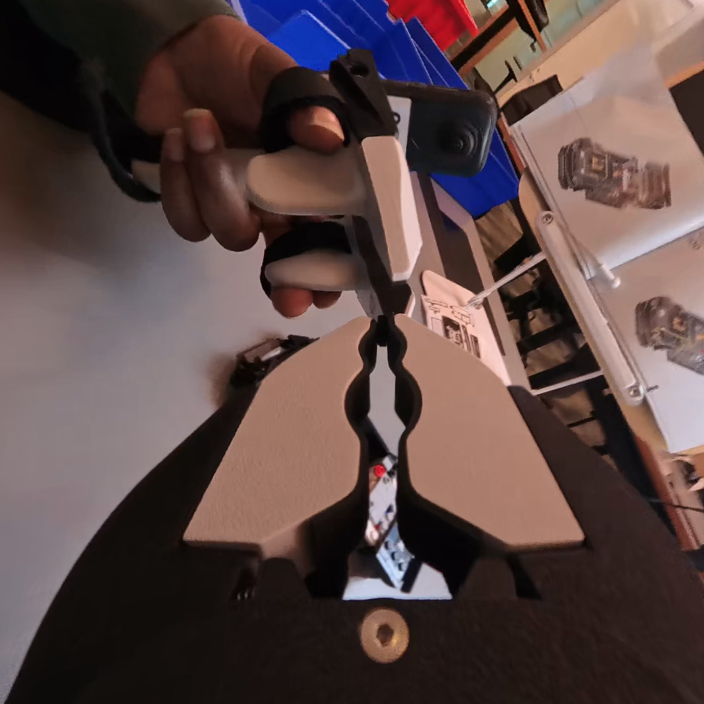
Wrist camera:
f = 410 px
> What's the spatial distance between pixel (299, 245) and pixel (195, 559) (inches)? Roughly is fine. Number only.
6
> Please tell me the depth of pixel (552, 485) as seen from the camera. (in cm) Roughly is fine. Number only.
7
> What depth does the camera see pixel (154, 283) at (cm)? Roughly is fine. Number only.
24
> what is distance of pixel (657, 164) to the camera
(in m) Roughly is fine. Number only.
0.36
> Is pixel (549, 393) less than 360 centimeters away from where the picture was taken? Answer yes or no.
yes
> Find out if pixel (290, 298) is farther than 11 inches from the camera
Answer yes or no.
no
